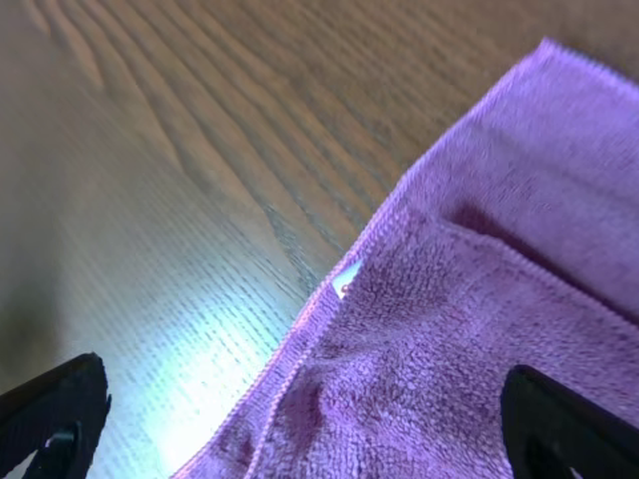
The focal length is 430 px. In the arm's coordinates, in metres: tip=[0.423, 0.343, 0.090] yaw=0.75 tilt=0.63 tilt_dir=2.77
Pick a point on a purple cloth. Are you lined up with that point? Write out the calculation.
Purple cloth: pixel (541, 248)
Spot straight below the gripper: (370, 348)
Gap right in the image ≈ 0.068 m
Gap up in the image ≈ 0.041 m
Image right, in the arm's axes = (cos(yaw), sin(yaw)) = (cos(0.75), sin(0.75)) = (0.732, 0.682)
Image up, in the arm's axes = (-sin(yaw), cos(yaw)) = (-0.682, 0.732)
Move = gap right · image right + gap up · image up = 0.068 · (0.732, 0.682) + 0.041 · (-0.682, 0.732) = (0.022, 0.076) m
Target = tip + move = (0.423, 0.343) + (0.022, 0.076) = (0.445, 0.419) m
Length of the move = √(0.022² + 0.076²) = 0.079 m
Lined up (within 0.02 m)? 0.079 ≥ 0.02, so no
